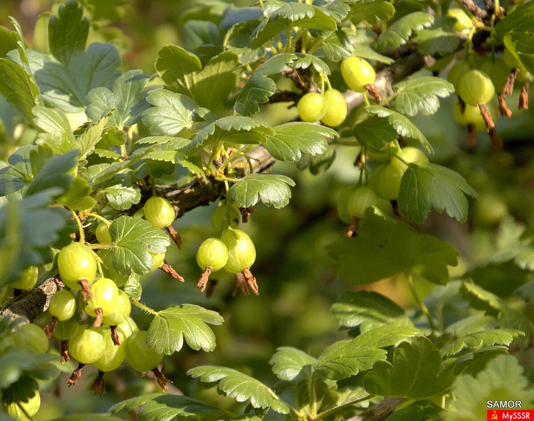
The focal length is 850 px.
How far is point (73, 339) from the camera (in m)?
0.32
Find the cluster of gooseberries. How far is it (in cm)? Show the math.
Location: (227, 252)
Edge pixels: (224, 203), (234, 294)
Span in pixels = sqrt((234 - 224)**2 + (294 - 203)**2) = 92 px
Actual span ~ 3.7 cm
Depth = focal length * actual span / span in pixels = 850 * 3.7 / 92 = 34.2 cm
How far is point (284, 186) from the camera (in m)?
0.33
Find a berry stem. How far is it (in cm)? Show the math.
Location: (79, 226)
Edge pixels: (71, 209), (84, 242)
Span in pixels = sqrt((84 - 71)**2 + (242 - 209)**2) = 35 px
Actual span ~ 1.3 cm
Depth = focal length * actual span / span in pixels = 850 * 1.3 / 35 = 31.6 cm
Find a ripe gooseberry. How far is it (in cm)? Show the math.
Location: (76, 265)
Edge pixels: (75, 243), (77, 289)
Span in pixels = sqrt((77 - 75)**2 + (289 - 243)**2) = 46 px
Actual span ~ 1.6 cm
Depth = focal length * actual span / span in pixels = 850 * 1.6 / 46 = 29.6 cm
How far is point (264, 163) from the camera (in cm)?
38.2
